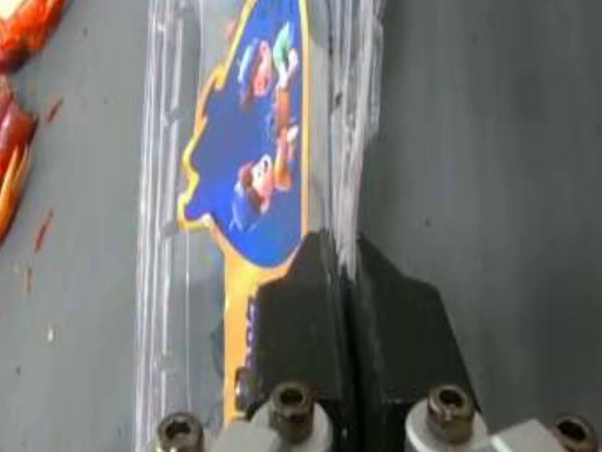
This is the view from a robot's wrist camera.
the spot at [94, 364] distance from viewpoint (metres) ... 0.245
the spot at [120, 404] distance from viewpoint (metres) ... 0.228
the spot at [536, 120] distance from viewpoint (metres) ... 0.155
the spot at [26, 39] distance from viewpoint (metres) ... 0.357
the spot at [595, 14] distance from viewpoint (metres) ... 0.153
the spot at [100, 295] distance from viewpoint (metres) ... 0.257
